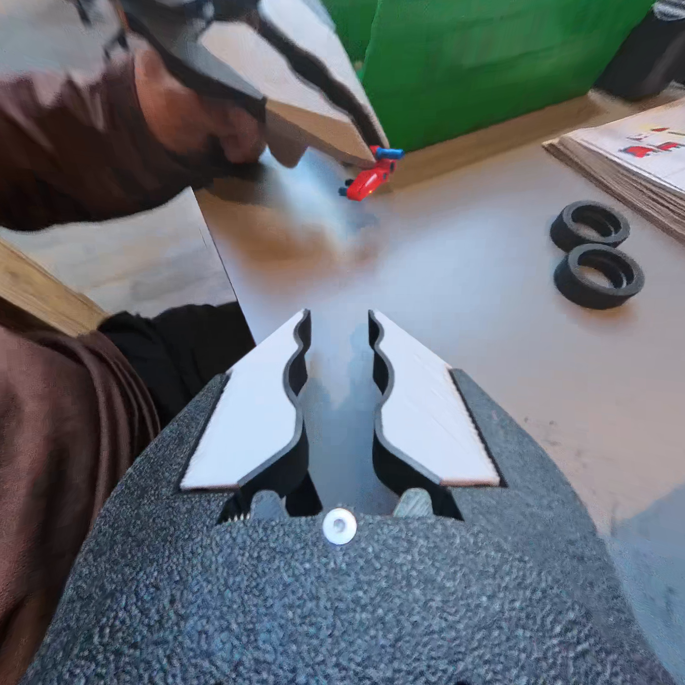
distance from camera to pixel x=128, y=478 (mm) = 63
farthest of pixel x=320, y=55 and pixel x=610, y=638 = pixel x=320, y=55
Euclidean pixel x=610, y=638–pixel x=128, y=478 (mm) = 90
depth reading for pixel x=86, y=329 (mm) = 627
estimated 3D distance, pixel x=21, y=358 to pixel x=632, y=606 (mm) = 273
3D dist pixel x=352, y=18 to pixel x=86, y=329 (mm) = 726
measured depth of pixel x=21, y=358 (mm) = 130
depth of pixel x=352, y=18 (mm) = 310
